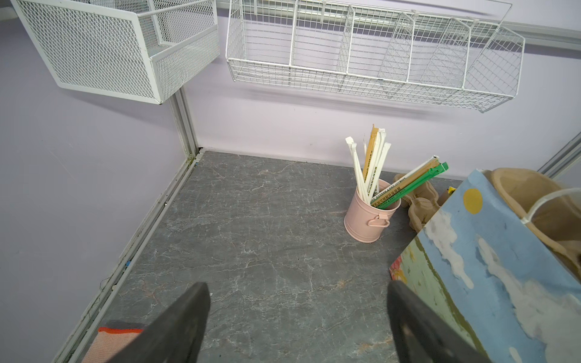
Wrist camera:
Relative to the jaws, the side-to-side position of the pink bucket at (366,220) is 16.1 centimetres right.
